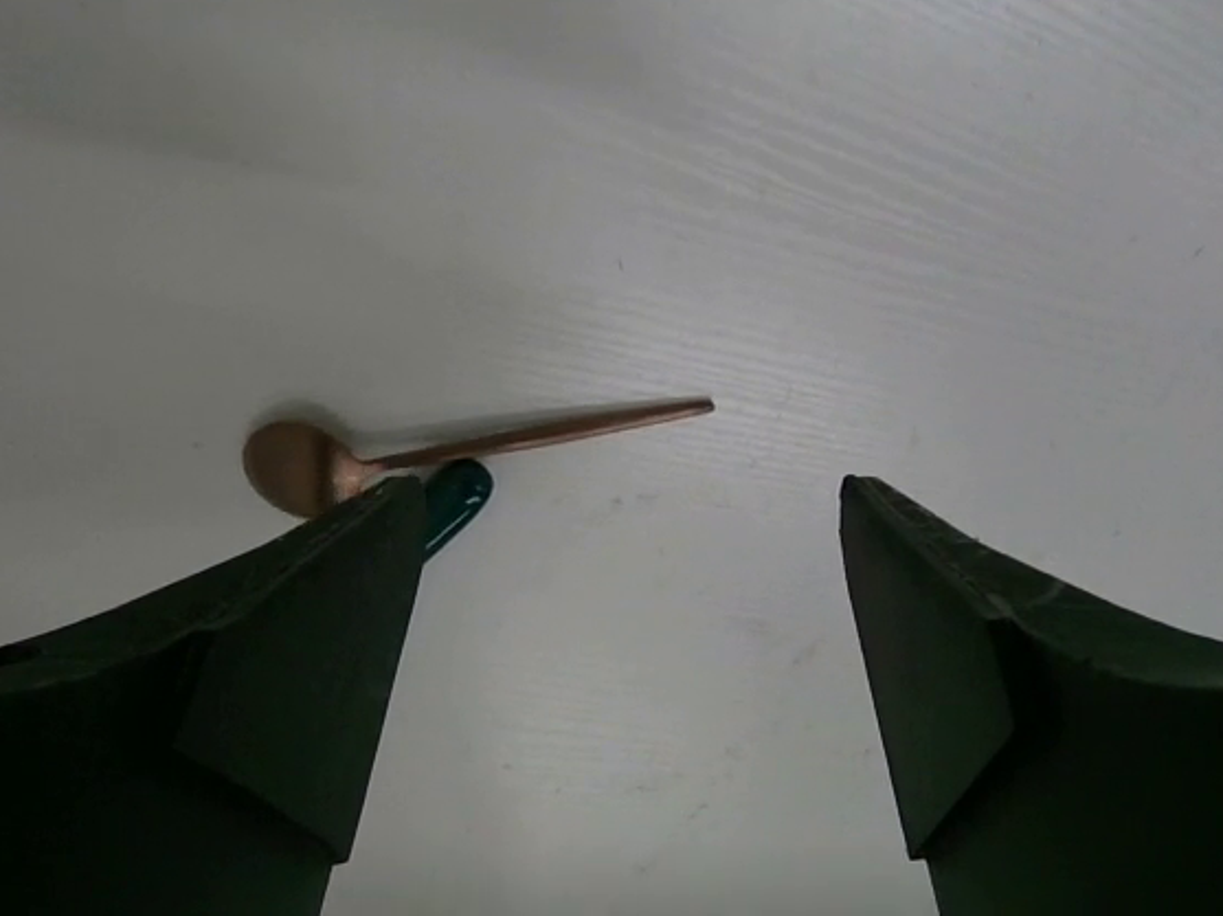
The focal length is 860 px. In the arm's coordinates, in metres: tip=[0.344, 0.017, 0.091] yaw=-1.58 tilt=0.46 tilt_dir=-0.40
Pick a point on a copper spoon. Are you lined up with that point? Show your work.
Copper spoon: pixel (299, 466)
Going straight down, the gripper lands at: (581, 329)
Gap right in the image ≈ -0.074 m
Gap up in the image ≈ -0.032 m
Image right, in the arm's axes = (cos(yaw), sin(yaw)) = (cos(-1.58), sin(-1.58)) = (-0.009, -1.000)
Image up, in the arm's axes = (-sin(yaw), cos(yaw)) = (1.000, -0.009)
Move = gap right · image right + gap up · image up = -0.074 · (-0.009, -1.000) + (-0.032) · (1.000, -0.009) = (-0.031, 0.074) m
Target = tip + move = (0.344, 0.017) + (-0.031, 0.074) = (0.313, 0.091) m
Length of the move = √((-0.031)² + 0.074²) = 0.080 m
Lined up (within 0.02 m)? 0.080 ≥ 0.02, so no
